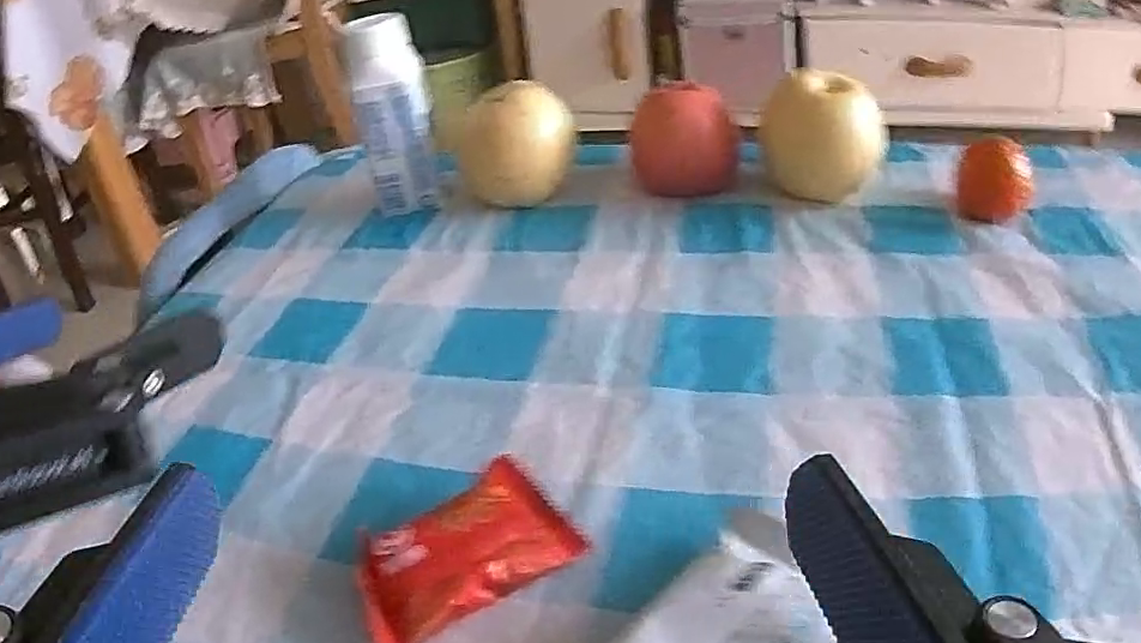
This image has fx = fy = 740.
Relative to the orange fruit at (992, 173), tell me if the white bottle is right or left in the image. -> left
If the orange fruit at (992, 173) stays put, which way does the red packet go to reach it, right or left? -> right
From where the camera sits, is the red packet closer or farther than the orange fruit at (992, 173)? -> closer
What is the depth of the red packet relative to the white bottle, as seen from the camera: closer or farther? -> closer
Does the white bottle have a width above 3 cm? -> Yes
